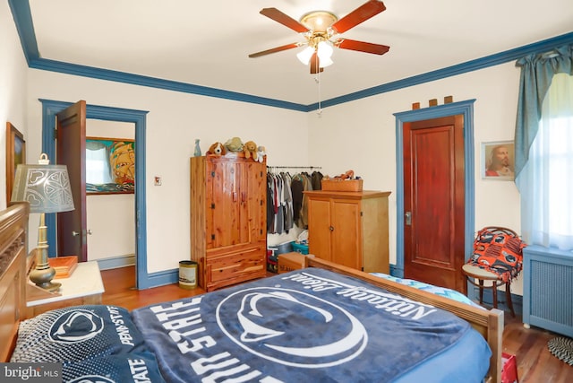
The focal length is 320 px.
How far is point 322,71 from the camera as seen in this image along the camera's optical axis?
3.62m

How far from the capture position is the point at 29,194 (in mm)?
1730

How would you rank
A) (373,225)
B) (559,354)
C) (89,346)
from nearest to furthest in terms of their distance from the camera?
(89,346)
(559,354)
(373,225)

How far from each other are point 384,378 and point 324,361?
0.22 m

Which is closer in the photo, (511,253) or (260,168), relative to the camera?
(511,253)

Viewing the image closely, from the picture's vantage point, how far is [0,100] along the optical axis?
6.14 feet

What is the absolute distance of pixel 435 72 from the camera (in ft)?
12.3

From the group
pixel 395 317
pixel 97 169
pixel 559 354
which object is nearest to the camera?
pixel 395 317

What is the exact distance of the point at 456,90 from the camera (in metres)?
3.62

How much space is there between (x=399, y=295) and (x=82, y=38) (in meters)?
3.30

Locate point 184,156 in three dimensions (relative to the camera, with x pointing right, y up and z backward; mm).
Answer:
(-1366, 469, -4254)

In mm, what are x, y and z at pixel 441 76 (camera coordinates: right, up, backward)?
(1821, 1344, -3711)

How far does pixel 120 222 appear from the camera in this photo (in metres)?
4.99

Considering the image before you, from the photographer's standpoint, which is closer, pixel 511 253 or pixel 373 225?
pixel 511 253

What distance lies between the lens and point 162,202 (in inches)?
161

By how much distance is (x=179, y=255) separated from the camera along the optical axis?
426cm

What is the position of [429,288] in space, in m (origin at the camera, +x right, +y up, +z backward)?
(0.97, -0.66, -2.15)

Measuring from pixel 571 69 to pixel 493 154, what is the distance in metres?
0.94

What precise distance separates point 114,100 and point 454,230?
424 centimetres

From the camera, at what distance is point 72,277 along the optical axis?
2145 millimetres

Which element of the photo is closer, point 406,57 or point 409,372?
point 409,372

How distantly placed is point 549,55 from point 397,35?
4.67ft

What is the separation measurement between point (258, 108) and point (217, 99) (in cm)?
70
